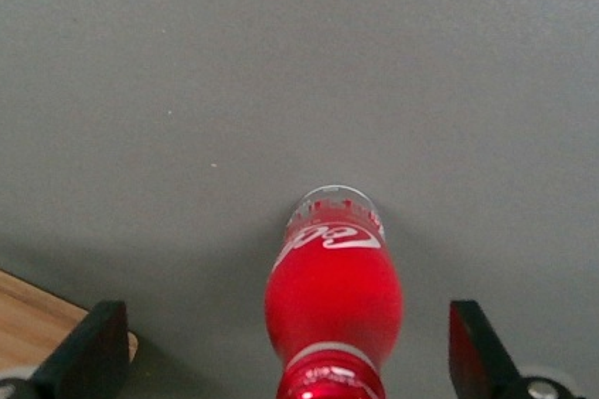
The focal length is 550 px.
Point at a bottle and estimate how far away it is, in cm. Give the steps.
Location: (333, 292)
Endpoints: (266, 324), (400, 324)
Size in pixels = 400 - 266 = 134 px
Actual size ~ 4.5 cm
Distance from the camera = focal length * actual size / size in pixels = 550 * 4.5 / 134 = 18.5 cm
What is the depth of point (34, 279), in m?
0.32
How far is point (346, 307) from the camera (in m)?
0.17
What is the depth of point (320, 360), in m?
0.14
